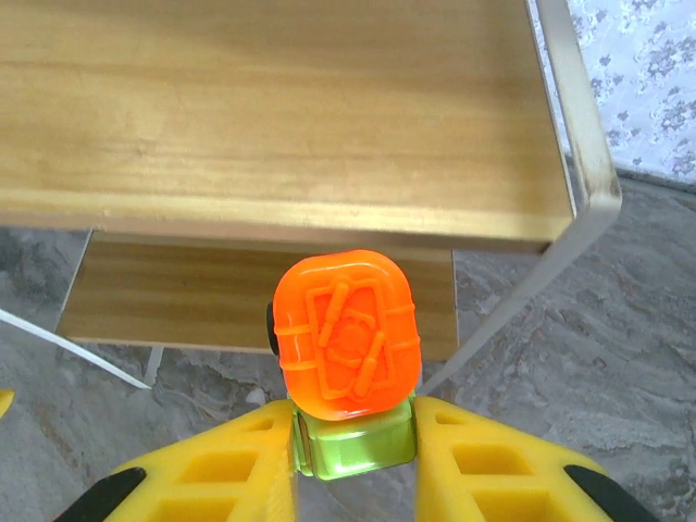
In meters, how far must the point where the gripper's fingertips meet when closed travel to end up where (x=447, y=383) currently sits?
0.386

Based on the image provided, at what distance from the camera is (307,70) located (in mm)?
182

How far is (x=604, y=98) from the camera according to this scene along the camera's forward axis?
515 mm

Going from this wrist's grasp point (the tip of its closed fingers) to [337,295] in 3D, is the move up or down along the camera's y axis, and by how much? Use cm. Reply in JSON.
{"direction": "up", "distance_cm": 2.9}

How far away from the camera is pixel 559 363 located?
0.466 metres

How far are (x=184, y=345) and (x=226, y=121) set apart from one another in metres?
0.191

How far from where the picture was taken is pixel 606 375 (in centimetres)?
46.1

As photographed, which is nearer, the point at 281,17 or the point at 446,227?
the point at 446,227

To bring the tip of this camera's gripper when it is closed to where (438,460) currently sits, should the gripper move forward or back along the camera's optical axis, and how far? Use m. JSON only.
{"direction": "back", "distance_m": 0.028}

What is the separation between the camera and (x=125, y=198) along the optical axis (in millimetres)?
151

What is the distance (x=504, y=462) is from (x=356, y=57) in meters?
0.171

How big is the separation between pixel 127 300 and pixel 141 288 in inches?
0.51

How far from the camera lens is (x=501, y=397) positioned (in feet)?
1.469

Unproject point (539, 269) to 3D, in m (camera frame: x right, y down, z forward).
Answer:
(0.072, 0.003, 0.160)

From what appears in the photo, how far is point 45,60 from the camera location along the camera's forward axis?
0.181 m

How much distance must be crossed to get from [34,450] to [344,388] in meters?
0.485

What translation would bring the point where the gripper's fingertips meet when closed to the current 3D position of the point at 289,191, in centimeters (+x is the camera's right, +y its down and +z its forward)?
(-2.3, -6.1, 6.1)

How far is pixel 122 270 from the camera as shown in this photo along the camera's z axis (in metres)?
0.325

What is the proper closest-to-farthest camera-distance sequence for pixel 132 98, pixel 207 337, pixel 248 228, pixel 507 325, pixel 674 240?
pixel 248 228
pixel 132 98
pixel 207 337
pixel 507 325
pixel 674 240

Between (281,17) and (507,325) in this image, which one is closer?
(281,17)

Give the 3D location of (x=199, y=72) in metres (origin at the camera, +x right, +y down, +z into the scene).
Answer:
(-0.064, -0.081, 0.180)

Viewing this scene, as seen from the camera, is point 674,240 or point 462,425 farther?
point 674,240

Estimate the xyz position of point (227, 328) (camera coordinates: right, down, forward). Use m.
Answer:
(-0.088, 0.049, 0.307)

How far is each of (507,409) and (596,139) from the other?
0.373 m

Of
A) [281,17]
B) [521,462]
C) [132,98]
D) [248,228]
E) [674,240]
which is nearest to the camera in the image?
[521,462]

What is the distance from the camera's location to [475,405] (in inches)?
17.47

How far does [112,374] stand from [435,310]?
35.1cm
